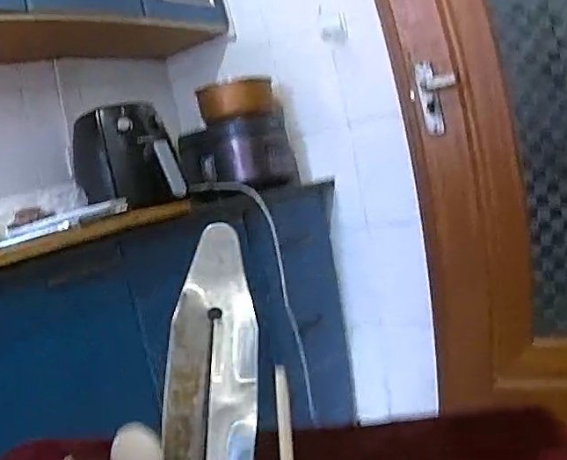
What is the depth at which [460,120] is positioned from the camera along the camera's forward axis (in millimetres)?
1268

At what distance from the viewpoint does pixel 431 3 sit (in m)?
1.239

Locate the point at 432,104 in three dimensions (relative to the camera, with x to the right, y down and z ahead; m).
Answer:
(0.371, -0.324, 1.291)

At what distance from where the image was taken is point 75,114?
1481mm

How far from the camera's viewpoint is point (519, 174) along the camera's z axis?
4.035 ft

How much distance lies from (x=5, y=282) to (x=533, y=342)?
121.6 centimetres

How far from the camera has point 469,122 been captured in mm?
1259

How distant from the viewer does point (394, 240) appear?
1.516 metres

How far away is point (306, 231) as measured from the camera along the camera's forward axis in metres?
1.487

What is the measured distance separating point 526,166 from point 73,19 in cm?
112.3

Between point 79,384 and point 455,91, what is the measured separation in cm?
106.8

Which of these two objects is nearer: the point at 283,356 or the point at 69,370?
the point at 69,370

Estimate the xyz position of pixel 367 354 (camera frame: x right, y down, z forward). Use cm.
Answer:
(26.5, 37.4, 162.3)

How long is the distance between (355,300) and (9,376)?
3.571 feet

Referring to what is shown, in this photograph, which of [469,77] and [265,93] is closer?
[469,77]

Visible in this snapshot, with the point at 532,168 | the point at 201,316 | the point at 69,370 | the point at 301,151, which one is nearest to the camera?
the point at 201,316

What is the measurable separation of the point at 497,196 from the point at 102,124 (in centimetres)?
95.4

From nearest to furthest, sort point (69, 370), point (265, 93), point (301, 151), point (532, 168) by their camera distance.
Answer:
point (69, 370) < point (532, 168) < point (265, 93) < point (301, 151)

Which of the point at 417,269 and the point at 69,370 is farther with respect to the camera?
the point at 417,269

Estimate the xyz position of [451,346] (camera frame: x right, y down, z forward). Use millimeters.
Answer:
(455, 291, 1376)

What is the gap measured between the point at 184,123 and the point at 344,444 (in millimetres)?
1554

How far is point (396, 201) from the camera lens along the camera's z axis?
1489 millimetres

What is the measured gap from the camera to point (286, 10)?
1.541m
